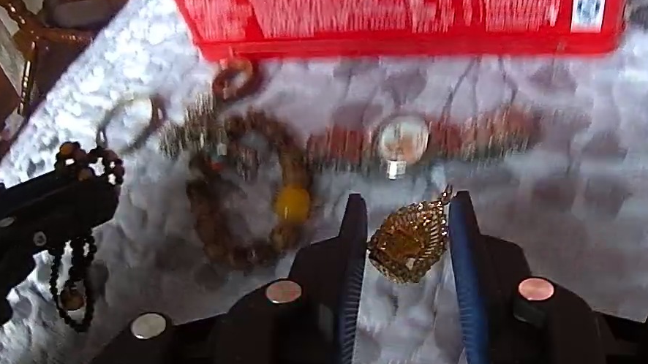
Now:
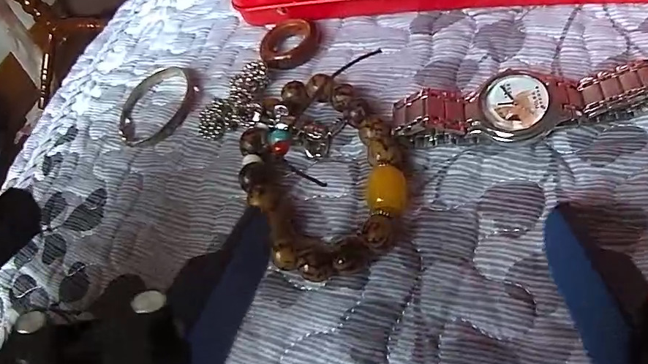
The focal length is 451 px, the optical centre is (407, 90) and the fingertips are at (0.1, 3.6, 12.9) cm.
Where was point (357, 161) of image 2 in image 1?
[276, 181]
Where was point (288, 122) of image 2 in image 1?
[227, 147]
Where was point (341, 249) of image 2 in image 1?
[253, 247]
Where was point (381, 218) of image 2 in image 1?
[285, 225]
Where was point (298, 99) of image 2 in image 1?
[236, 129]
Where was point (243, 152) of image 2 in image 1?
[191, 169]
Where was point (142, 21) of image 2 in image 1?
[118, 48]
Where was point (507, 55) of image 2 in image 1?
[407, 100]
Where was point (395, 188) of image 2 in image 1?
[299, 203]
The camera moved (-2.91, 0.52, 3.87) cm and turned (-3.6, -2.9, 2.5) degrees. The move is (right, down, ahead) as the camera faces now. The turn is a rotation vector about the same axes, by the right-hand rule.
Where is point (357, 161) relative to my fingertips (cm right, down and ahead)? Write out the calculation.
In image 1: (276, 181)
Lens distortion: too large to triangulate
Depth ≈ 16.3 cm
Right of the camera = (x − centre x) × depth ÷ focal length = (357 − 407) × 16.3 ÷ 451 = -1.8 cm
Down from the camera = (y − centre y) × depth ÷ focal length = (161 − 90) × 16.3 ÷ 451 = 2.6 cm
Offset = (right, down, depth) − fingertips = (-1.8, 2.6, 16.3) − (0.1, 3.6, 12.9) = (-1.9, -1.0, 3.4) cm
Between the fingers? no
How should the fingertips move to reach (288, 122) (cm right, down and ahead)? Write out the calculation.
In image 1: (227, 147)
Lens distortion: too large to triangulate
Depth ≈ 16.9 cm
Right of the camera = (x − centre x) × depth ÷ focal length = (288 − 407) × 16.9 ÷ 451 = -4.5 cm
Down from the camera = (y − centre y) × depth ÷ focal length = (122 − 90) × 16.9 ÷ 451 = 1.2 cm
Offset = (right, down, depth) − fingertips = (-4.5, 1.2, 16.9) − (0.1, 3.6, 12.9) = (-4.6, -2.4, 4.0) cm
Between the fingers? no
